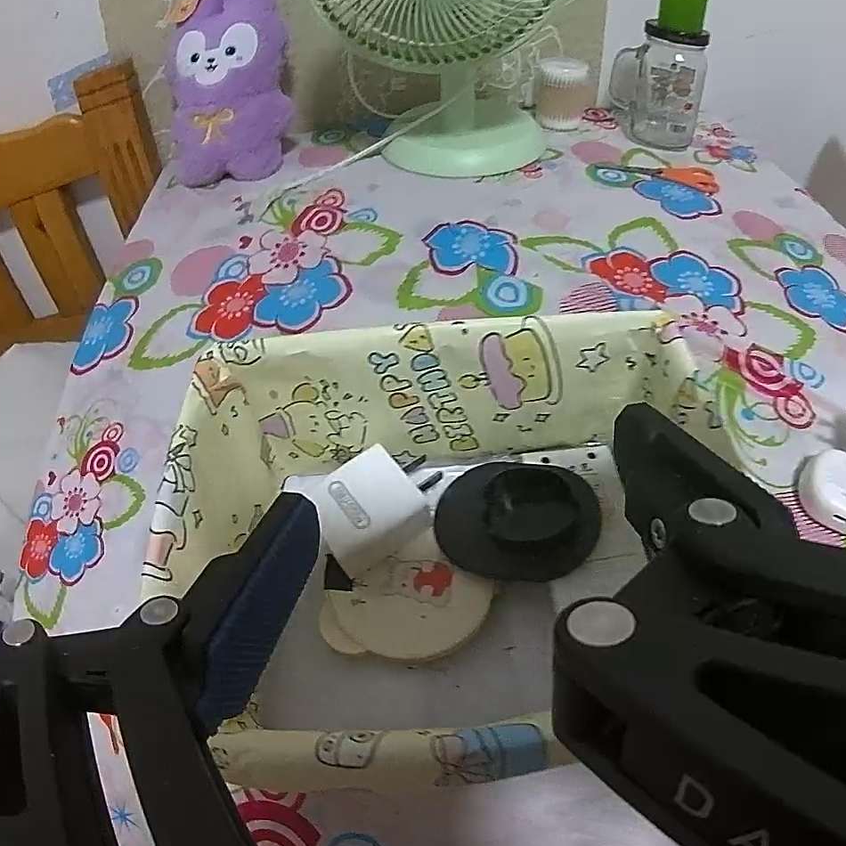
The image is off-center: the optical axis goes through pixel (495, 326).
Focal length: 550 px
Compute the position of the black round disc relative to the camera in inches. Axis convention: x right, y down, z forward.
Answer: [0.2, 2.8, 8.6]
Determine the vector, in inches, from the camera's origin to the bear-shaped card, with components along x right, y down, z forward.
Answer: [-1.7, 4.2, 8.2]
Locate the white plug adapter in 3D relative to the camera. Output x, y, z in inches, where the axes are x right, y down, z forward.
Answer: [-2.2, 2.4, 8.4]
